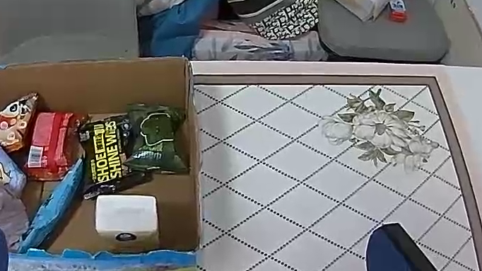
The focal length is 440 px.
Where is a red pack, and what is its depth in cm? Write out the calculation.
Pixel: (51, 134)
Opposite edges: (46, 181), (57, 111)
Apparent span = √((57 - 46)² + (181 - 111)²) = 71 px
True span ≈ 9.9 cm
Depth = focal length × true span / apparent span = 440 × 9.9 / 71 = 61.4 cm
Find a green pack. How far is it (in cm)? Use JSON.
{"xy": [155, 138], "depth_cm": 54.4}
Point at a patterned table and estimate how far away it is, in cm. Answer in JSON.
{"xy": [330, 187], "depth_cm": 57.0}
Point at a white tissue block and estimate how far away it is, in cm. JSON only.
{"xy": [126, 219], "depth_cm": 44.0}
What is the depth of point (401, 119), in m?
0.633
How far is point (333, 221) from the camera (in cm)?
54.2
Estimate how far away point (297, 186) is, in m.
0.573
